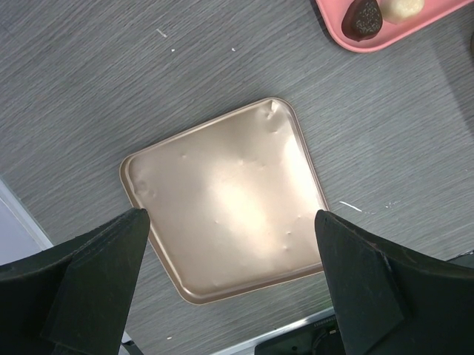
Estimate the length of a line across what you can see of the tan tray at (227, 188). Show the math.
True size ≈ 18.9 cm
Opposite edges: (200, 125), (257, 288)
Apparent size = √((257 − 200)² + (288 − 125)²) = 173 px
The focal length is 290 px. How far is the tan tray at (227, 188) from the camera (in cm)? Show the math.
Distance from the camera = focal length × true size ÷ apparent size = 290 × 18.9 ÷ 173 = 31.7 cm
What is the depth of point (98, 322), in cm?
9.6
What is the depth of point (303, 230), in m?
0.300
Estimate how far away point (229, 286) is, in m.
0.330
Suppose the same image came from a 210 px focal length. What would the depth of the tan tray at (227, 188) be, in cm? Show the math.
Distance from the camera = focal length × true size ÷ apparent size = 210 × 18.9 ÷ 173 = 22.9 cm
